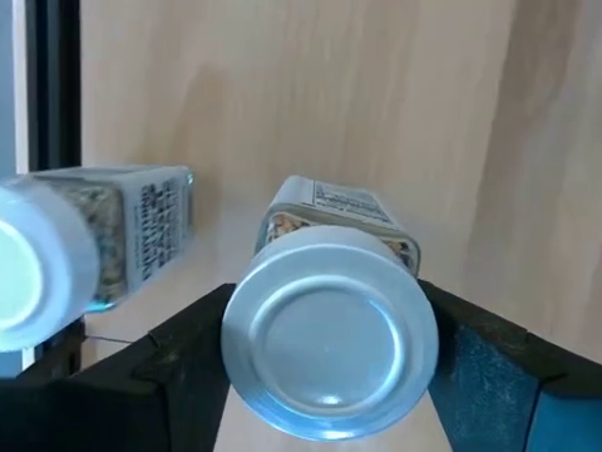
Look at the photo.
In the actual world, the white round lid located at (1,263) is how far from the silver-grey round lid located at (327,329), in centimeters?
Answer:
9
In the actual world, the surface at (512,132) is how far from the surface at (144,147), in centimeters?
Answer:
20
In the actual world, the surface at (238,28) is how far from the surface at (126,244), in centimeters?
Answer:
12
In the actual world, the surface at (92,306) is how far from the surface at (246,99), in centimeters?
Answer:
12
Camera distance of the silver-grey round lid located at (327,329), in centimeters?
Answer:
9
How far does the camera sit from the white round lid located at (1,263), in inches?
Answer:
4
